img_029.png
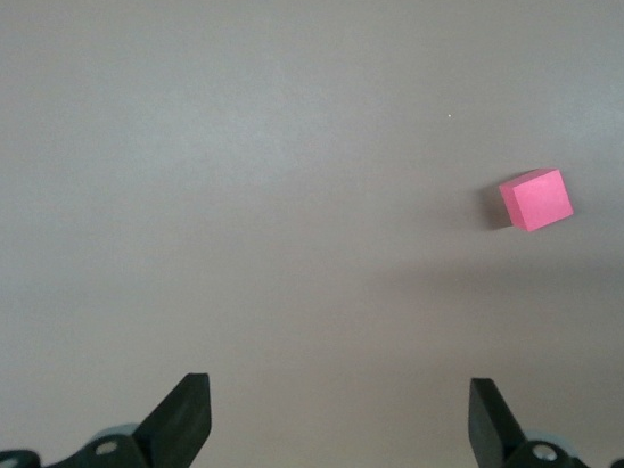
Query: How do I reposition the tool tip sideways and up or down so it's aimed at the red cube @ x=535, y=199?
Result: 21.3 centimeters to the right, 7.3 centimeters up.
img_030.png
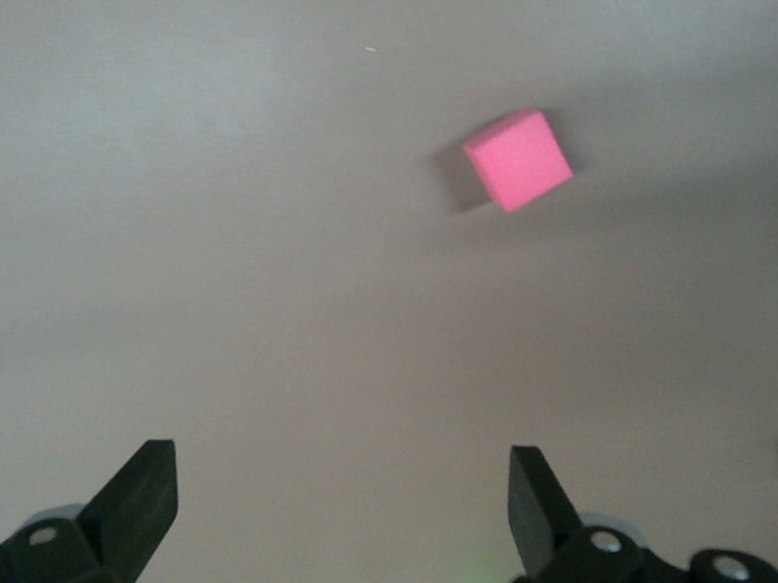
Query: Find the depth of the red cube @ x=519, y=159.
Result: Approx. 44.8 centimeters.
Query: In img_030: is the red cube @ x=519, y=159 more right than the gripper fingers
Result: Yes.
